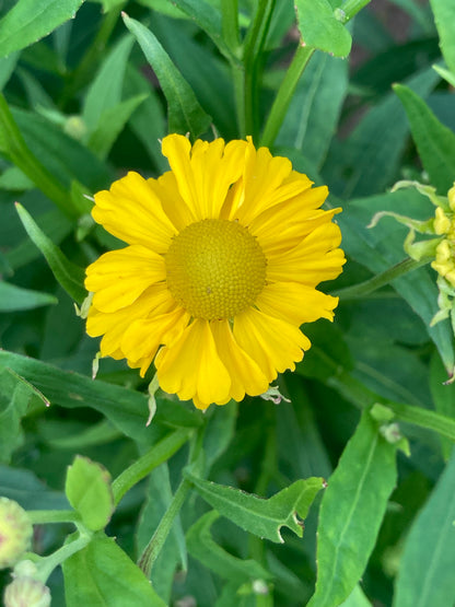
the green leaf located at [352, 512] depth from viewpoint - 26.6 cm
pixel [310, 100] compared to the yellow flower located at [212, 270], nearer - the yellow flower located at [212, 270]
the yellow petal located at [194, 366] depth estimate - 25.0 cm
